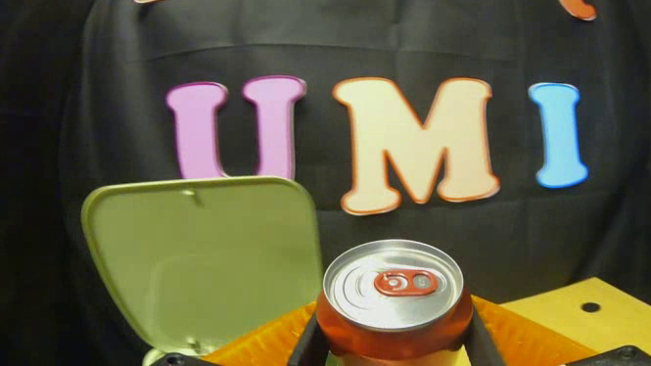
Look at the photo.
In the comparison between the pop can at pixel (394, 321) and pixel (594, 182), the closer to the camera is the pop can at pixel (394, 321).
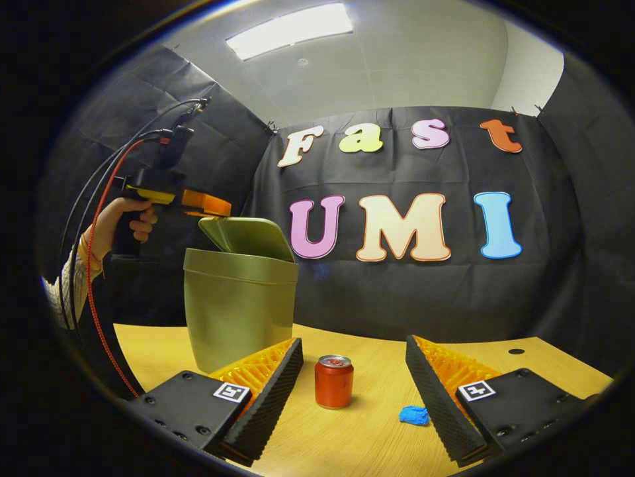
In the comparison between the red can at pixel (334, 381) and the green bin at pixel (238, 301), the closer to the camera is the red can.
